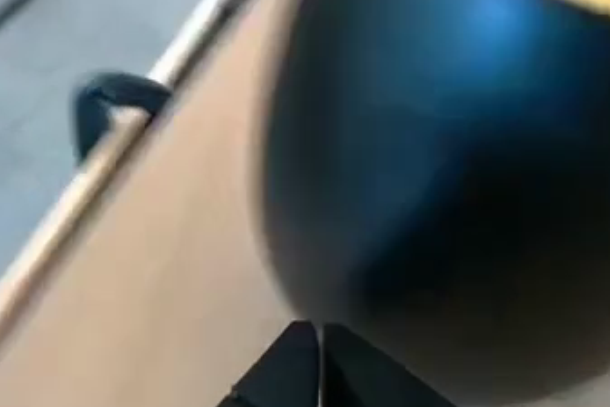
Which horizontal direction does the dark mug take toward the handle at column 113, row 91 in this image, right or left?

left

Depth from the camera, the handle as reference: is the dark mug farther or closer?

closer

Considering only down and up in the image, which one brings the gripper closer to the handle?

up

